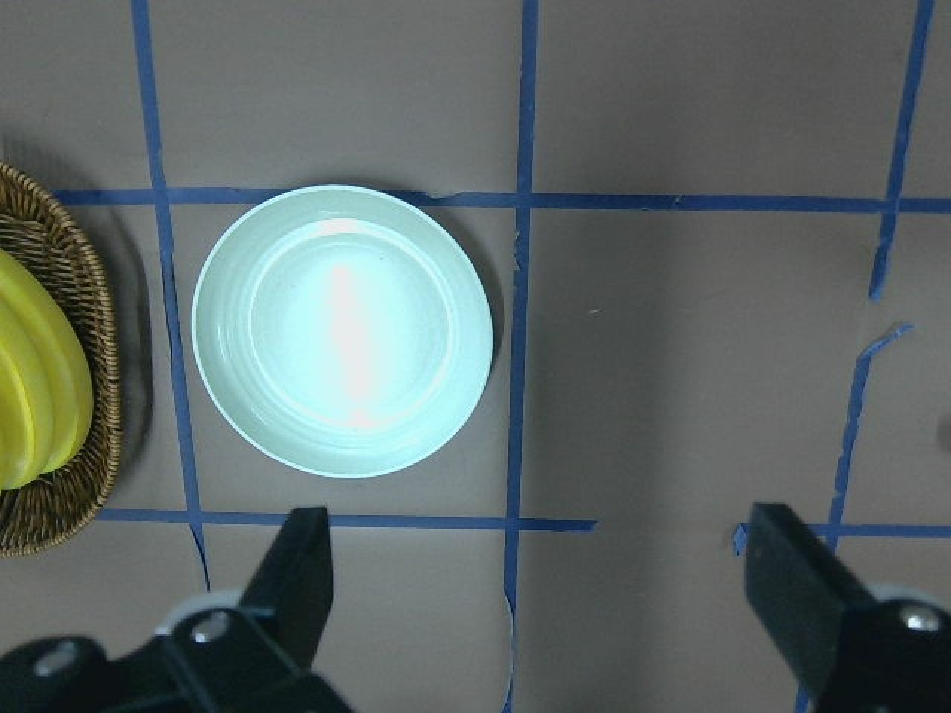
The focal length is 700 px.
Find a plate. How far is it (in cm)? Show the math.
Pixel: (342, 330)
Endpoints: (192, 332), (492, 332)
Span in pixels = 492 − 192 = 300 px
Actual span ≈ 19.8 cm
Distance = focal length × actual span ÷ span in pixels = 700 × 19.8 ÷ 300 = 46.2 cm
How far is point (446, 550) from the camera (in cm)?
52.4
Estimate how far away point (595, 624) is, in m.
0.540
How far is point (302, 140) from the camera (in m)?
0.444
